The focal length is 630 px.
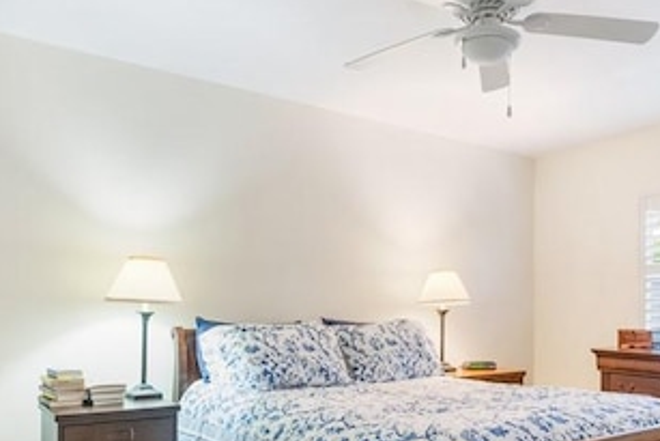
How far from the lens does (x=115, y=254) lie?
11.5ft

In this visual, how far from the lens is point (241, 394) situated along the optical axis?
2963mm

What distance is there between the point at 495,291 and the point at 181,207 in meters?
2.72

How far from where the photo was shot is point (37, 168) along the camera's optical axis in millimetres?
3357

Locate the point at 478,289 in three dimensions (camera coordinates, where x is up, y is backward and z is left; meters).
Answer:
(-0.57, -5.06, -1.21)

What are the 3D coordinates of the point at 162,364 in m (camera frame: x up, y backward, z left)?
(-0.83, -3.56, 0.95)

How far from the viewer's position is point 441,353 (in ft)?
15.1

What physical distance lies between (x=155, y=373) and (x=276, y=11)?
1991 millimetres

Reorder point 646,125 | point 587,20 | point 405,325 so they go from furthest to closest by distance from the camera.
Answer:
1. point 646,125
2. point 405,325
3. point 587,20

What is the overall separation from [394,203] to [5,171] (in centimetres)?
249

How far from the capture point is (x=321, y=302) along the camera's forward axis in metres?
4.18

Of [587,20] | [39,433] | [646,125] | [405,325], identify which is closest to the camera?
[587,20]

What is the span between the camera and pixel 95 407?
109 inches

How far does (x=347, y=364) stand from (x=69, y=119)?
1952 millimetres

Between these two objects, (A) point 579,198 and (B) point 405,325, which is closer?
(B) point 405,325

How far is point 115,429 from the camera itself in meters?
2.75

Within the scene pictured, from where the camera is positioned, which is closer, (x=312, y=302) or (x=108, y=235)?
(x=108, y=235)

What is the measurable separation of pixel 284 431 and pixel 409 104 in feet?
8.33

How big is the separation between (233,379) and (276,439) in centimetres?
77

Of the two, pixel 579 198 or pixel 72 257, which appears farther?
pixel 579 198

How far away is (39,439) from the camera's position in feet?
10.3

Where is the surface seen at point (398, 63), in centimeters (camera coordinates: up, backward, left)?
(83, -357, -38)

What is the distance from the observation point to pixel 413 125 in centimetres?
473
